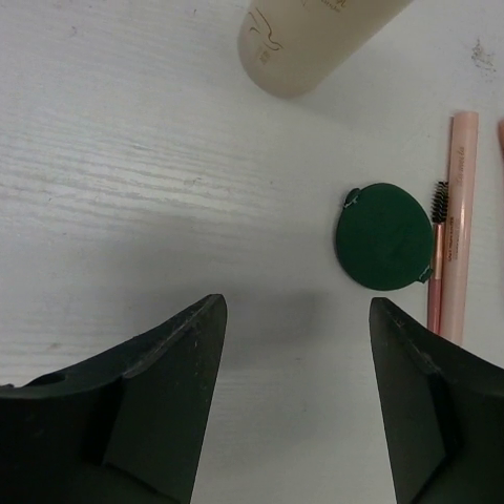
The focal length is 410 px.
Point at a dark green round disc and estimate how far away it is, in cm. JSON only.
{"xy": [383, 231], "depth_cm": 20.0}
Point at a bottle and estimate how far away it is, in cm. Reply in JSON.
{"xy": [292, 41], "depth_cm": 13.7}
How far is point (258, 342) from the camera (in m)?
0.187
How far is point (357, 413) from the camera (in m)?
0.207
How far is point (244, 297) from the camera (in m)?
0.184
